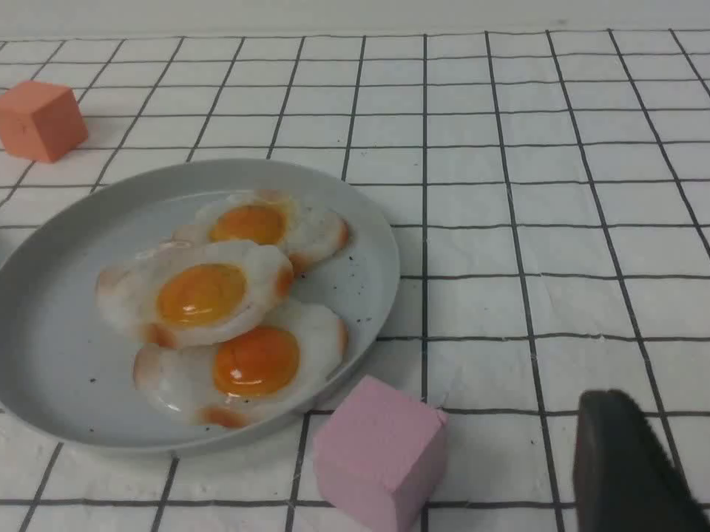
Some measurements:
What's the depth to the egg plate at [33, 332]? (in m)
0.313 m

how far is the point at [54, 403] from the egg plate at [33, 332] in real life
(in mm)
46 mm

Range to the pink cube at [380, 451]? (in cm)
21.9 cm

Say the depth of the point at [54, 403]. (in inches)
11.1 in

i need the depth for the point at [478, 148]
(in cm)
40.6 cm

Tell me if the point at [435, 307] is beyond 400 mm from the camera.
nope

